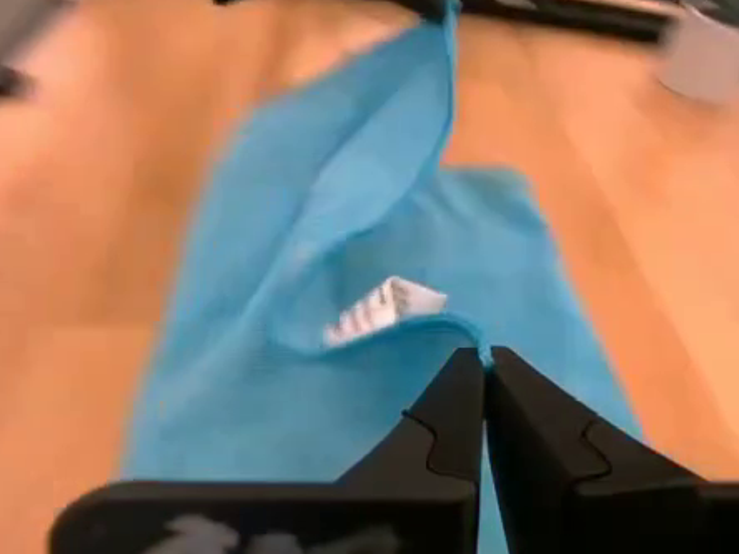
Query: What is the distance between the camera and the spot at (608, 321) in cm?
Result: about 29.7 cm
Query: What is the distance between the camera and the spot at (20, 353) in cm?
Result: about 24.3 cm
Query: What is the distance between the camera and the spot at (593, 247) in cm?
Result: about 34.3 cm
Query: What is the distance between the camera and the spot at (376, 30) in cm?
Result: about 52.8 cm
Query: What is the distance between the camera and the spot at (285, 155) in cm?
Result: about 30.1 cm
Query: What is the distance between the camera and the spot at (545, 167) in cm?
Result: about 40.0 cm
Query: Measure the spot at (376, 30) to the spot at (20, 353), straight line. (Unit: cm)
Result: about 42.4 cm
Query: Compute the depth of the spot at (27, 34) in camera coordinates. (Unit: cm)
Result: about 42.7 cm
